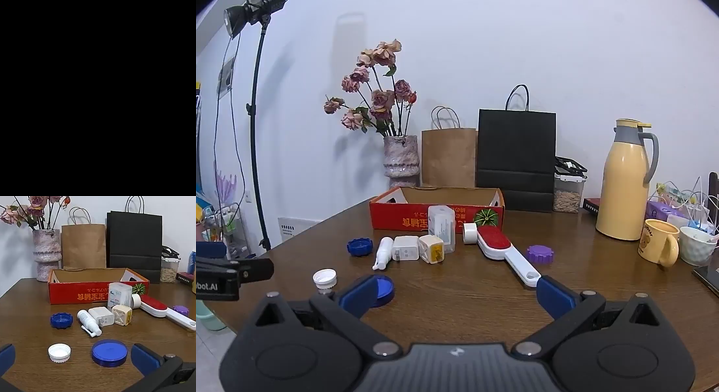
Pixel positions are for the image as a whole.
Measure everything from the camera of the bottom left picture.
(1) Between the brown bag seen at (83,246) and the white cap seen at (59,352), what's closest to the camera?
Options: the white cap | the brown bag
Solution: the white cap
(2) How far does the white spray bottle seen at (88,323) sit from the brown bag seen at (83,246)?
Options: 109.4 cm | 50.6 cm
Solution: 50.6 cm
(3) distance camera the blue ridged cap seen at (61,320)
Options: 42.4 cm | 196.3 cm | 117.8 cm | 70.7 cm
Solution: 42.4 cm
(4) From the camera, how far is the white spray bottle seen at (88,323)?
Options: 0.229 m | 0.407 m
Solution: 0.407 m
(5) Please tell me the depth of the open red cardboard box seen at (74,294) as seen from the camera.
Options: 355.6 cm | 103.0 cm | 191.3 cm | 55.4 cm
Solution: 55.4 cm
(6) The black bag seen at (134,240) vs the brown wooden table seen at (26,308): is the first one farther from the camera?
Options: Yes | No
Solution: Yes
